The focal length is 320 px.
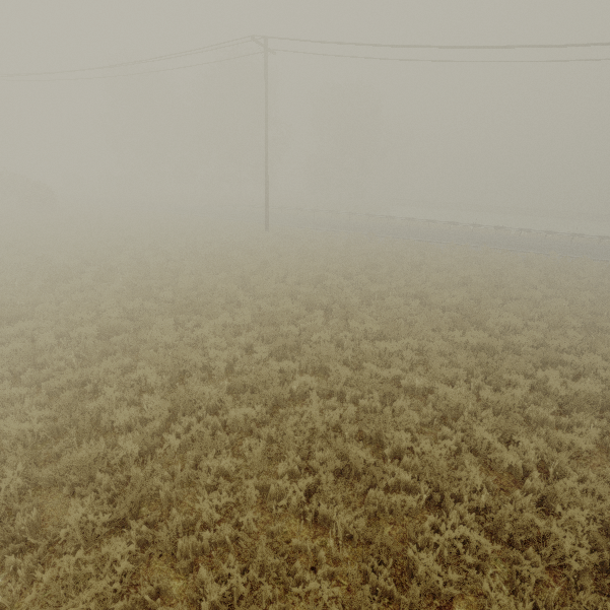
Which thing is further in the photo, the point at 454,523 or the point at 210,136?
the point at 210,136

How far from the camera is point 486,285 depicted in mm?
14552

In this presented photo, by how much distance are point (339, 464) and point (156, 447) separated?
3.25m

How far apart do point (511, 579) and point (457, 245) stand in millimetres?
24053

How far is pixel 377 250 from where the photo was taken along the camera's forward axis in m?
20.2

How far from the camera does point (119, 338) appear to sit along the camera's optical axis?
30.0ft

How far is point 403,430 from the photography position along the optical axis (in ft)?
19.7

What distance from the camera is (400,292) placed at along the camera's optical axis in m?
13.7

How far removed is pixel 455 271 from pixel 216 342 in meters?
14.1

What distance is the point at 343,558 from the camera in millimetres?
4434

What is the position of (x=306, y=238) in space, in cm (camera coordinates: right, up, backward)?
(8, 483, -2352)

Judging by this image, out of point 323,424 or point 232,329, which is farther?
point 232,329

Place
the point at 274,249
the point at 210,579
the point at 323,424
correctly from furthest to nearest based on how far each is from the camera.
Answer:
the point at 274,249 > the point at 323,424 > the point at 210,579

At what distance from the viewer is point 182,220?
28.1 m

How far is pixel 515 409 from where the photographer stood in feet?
22.7

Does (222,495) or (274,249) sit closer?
(222,495)

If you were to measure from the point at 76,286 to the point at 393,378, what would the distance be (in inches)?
459

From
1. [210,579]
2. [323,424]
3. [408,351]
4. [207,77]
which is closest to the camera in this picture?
[210,579]

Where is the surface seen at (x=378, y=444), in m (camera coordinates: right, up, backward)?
(1.44, -2.75, -6.38)

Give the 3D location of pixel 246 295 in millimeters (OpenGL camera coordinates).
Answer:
(-2344, 359, -12984)

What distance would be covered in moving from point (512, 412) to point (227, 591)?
637 centimetres
